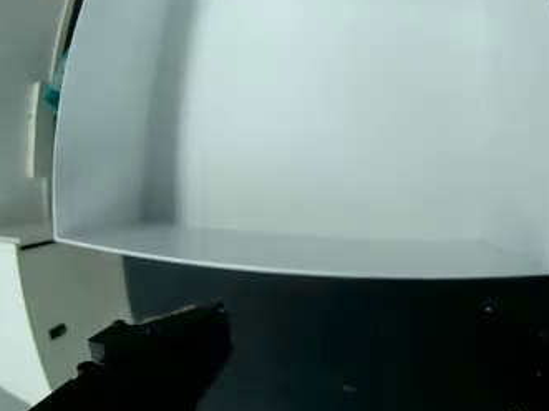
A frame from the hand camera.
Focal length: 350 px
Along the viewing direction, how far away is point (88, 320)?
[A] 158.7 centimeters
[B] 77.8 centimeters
[B]
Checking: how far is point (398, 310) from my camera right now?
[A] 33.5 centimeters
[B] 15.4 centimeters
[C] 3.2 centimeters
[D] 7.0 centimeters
[A]
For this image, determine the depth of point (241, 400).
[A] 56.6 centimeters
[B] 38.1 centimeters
[B]
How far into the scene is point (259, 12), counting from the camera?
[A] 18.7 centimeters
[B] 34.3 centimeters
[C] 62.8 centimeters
[B]
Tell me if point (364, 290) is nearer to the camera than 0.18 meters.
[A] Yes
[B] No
[B]
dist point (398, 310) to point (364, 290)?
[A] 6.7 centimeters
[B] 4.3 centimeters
[B]
